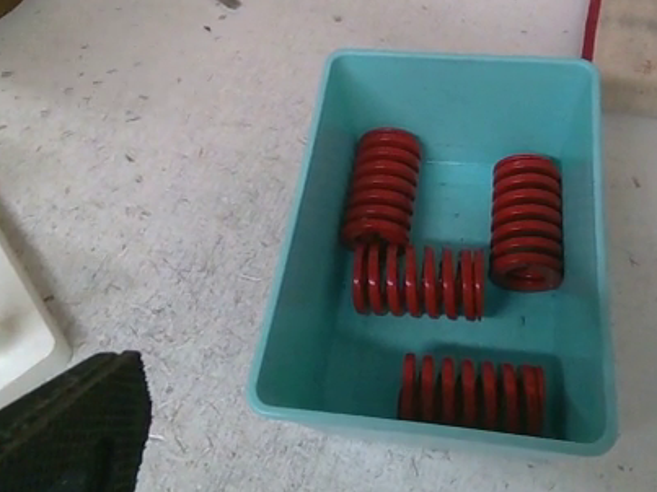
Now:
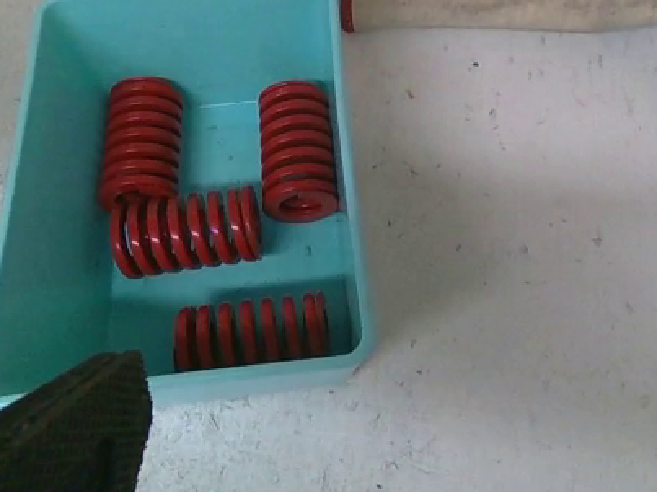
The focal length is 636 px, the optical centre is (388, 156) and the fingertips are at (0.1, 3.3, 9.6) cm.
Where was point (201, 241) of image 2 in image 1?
[431, 293]
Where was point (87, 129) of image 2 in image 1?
[341, 169]
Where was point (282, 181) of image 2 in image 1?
[512, 251]
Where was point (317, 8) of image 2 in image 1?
[575, 94]
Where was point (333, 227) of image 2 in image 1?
[549, 301]
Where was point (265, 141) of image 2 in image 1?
[499, 209]
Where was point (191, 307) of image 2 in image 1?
[414, 353]
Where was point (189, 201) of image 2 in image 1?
[425, 252]
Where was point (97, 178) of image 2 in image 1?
[342, 216]
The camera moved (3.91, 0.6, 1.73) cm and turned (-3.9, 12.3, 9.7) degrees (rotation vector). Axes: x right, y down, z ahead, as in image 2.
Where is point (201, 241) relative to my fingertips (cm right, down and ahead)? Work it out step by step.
Match in image 1: (431, 293)
Lens distortion: small
With the camera's turn undone = (431, 293) rotated by (3.9, -12.3, -9.7) degrees = (313, 251)
Disparity in x = 313 - 201 = 112 px
Pixels from centre = 313 - 388 = -75 px
Depth = (focal length * move right - pixels from centre * move ahead) / disparity = (636 * 3.91 - (-75) * 1.73) / 112 = (2486.76 - (-129.75)) / 112 = 2616.51 / 112 = 23.4 cm
Right of the camera = (x - centre x) * depth / focal length = (201 - 388) * 23.4 / 636 = -6.9 cm
Down from the camera = (y - centre y) * depth / focal length = (241 - 156) * 23.4 / 636 = 3.1 cm
Offset = (right, down, depth) - fingertips = (-6.9, 3.1, 23.4) - (0.1, 3.3, 9.6) = (-7.0, -0.2, 13.8) cm
Would the fingertips close on that exact spot? no
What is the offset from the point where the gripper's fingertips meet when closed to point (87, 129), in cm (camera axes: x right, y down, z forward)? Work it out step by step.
Match in image 1: (341, 169)
Lens distortion: small
With the camera's turn undone = (341, 169) rotated by (3.9, -12.3, -9.7) degrees = (199, 145)
Disparity in x = 199 - 87 = 112 px
Pixels from centre = 199 - 388 = -189 px
Depth = (focal length * move right - pixels from centre * move ahead) / disparity = (636 * 3.91 - (-189) * 1.73) / 112 = (2486.76 - (-326.97)) / 112 = 2813.73 / 112 = 25.1 cm
Right of the camera = (x - centre x) * depth / focal length = (87 - 388) * 25.1 / 636 = -11.9 cm
Down from the camera = (y - centre y) * depth / focal length = (129 - 156) * 25.1 / 636 = -1.1 cm
Offset = (right, down, depth) - fingertips = (-11.9, -1.1, 25.1) - (0.1, 3.3, 9.6) = (-12.0, -4.4, 15.5) cm
Would the fingertips close on that exact spot? no
